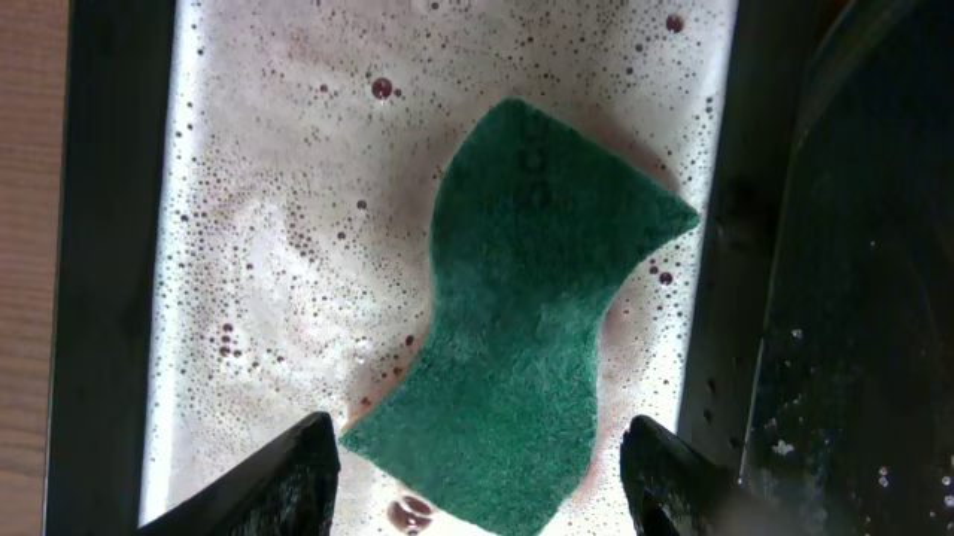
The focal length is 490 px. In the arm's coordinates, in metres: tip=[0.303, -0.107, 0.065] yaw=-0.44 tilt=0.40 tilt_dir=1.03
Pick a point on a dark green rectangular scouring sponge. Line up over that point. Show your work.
Dark green rectangular scouring sponge: at (520, 343)
Going straight down, the gripper lands at: (470, 379)
Gap right in the image ≈ 0.014 m
Gap up in the image ≈ 0.011 m
Image right, in the arm's axes = (cos(yaw), sin(yaw)) = (cos(-0.44), sin(-0.44)) = (0.905, -0.426)
Image up, in the arm's axes = (-sin(yaw), cos(yaw)) = (0.426, 0.905)
Move = gap right × image right + gap up × image up = 0.014 × (0.905, -0.426) + 0.011 × (0.426, 0.905) = (0.017, 0.004) m
New position = tip + move = (0.303, -0.107) + (0.017, 0.004) = (0.320, -0.103) m
Length of the move = √(0.017² + 0.004²) = 0.017 m
Already lined up (within 0.02 m)? 0.017 < 0.02, so yes
